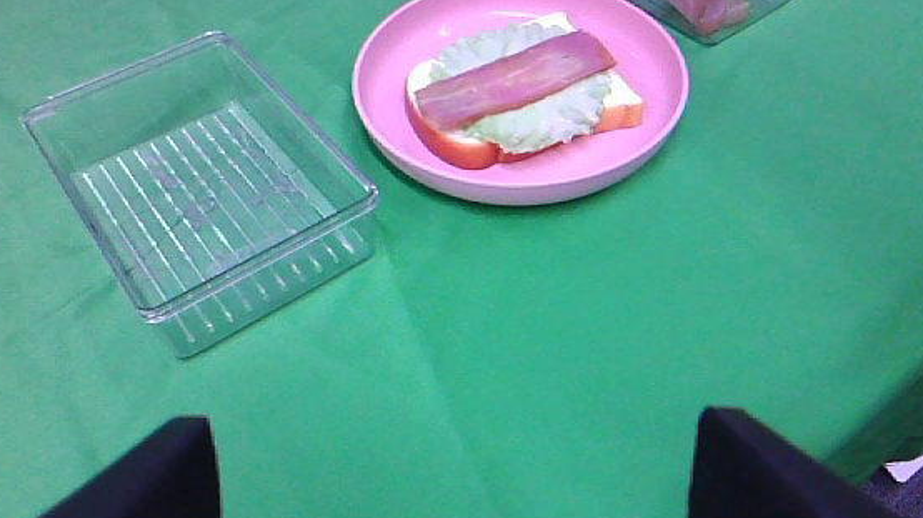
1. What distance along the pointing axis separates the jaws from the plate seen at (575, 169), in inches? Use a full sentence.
The fingertips would draw level with the plate seen at (575, 169) after a forward move of 15.1 in.
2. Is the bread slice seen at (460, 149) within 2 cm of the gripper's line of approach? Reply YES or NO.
NO
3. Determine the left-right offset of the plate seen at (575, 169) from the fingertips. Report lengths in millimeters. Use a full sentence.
The side offset from the fingertips to the plate seen at (575, 169) works out to 81 mm right.
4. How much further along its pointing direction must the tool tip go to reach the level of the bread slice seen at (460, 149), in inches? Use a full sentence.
Measured along the approach axis, the fingertips are short of the bread slice seen at (460, 149) by 15.2 in.
